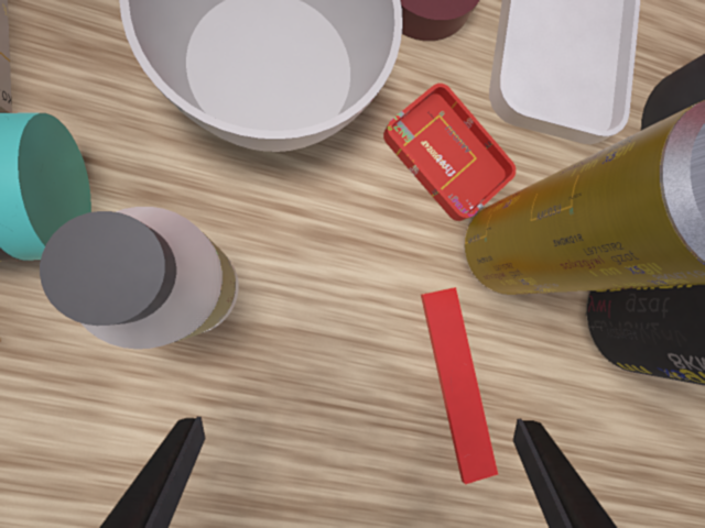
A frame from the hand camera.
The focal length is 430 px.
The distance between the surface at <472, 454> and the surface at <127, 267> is 19 cm.
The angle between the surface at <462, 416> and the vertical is 90 deg.
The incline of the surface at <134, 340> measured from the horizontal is 63 deg.
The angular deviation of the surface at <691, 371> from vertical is 0 deg.
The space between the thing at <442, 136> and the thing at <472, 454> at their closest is 4 cm.
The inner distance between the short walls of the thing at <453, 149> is 6 cm.
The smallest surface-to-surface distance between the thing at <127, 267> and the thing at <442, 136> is 11 cm.
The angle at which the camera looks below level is 79 deg.
